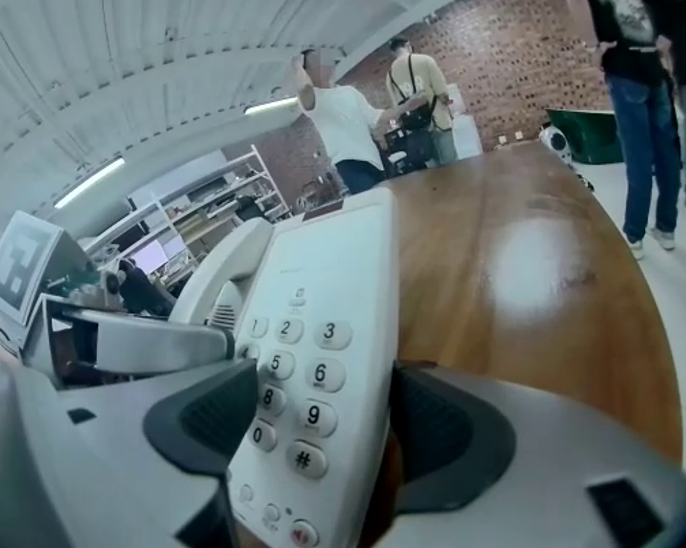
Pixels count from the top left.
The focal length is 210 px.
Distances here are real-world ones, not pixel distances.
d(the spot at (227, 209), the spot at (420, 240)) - 3.39 metres
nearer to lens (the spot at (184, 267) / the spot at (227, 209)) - The spot at (184, 267)
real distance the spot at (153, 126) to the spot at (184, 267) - 2.17 metres
